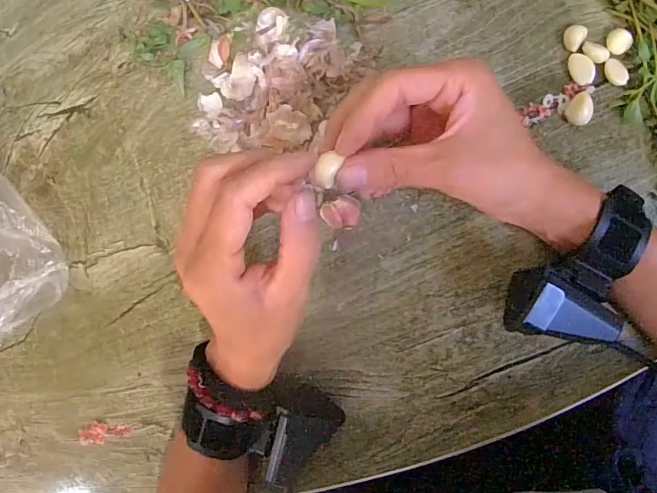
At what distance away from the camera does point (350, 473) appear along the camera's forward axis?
1.074ft

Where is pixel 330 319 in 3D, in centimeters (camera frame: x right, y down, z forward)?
(0.2, 4.9, 31.4)

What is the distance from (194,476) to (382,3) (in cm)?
34.6

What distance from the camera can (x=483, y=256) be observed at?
293 mm

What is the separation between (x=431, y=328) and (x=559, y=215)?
4.52 inches

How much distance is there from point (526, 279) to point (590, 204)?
0.054 m

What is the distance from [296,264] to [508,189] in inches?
4.48

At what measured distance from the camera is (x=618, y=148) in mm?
268

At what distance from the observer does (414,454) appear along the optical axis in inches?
12.44

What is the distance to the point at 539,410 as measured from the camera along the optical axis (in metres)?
0.296

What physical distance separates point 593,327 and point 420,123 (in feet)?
0.520

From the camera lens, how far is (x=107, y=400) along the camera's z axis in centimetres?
35.9

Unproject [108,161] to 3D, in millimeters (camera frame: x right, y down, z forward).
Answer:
(-172, -61, 337)

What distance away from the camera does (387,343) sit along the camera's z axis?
31.0 centimetres

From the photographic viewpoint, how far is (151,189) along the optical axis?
0.331m

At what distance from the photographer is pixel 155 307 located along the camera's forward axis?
0.341 metres

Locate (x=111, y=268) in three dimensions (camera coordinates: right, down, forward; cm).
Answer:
(-16.9, 2.2, 34.5)
